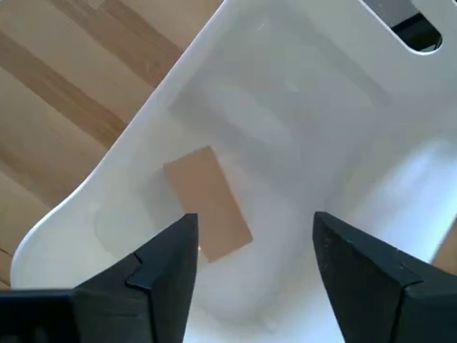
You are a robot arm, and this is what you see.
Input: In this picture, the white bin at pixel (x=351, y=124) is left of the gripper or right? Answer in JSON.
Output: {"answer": "right"}
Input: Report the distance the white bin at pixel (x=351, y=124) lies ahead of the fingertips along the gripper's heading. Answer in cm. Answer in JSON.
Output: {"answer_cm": 11.4}
